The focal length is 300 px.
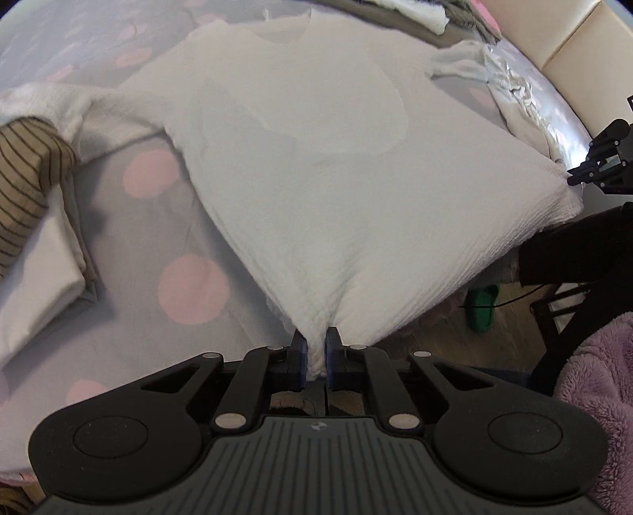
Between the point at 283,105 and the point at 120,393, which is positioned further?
the point at 283,105

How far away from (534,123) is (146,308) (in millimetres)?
803

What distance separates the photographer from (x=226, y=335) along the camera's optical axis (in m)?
0.267

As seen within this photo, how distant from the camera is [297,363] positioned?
100 millimetres

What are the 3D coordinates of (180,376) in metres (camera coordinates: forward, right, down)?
(0.081, -0.044, 0.035)

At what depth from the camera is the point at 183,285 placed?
27.1 centimetres

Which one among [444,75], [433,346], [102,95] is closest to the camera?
[102,95]

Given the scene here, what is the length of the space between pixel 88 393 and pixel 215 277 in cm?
19.3

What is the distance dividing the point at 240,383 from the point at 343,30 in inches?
26.31

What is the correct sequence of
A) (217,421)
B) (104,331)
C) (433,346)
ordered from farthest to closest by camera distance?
(433,346) → (104,331) → (217,421)

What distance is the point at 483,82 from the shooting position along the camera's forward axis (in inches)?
21.50

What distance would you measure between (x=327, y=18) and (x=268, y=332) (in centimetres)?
64.5

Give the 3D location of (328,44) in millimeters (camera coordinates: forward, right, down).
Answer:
(441, 18, -413)

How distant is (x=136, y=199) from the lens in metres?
0.283

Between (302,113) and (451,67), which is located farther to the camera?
(451,67)

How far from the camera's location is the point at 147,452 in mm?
44

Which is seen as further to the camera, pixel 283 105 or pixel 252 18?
pixel 252 18

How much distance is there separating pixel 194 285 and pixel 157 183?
132 mm

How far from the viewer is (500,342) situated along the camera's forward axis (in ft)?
2.901

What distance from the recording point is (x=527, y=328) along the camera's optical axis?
36.50 inches

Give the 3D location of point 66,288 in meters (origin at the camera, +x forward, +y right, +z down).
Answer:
(0.173, -0.204, 0.020)

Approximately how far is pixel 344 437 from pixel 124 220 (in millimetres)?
323

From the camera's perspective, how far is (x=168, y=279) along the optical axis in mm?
269
